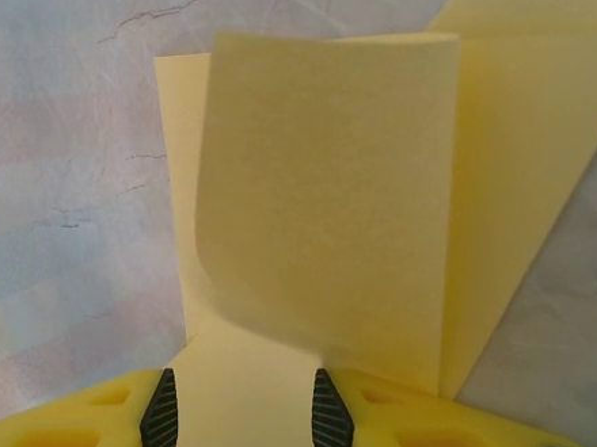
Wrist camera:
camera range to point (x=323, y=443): 8.9 cm
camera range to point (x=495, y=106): 6.4 cm
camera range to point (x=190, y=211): 10.3 cm
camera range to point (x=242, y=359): 10.8 cm
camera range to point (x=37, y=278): 16.4 cm
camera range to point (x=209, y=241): 9.9 cm
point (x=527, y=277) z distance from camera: 6.8 cm
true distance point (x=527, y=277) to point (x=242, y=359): 6.0 cm
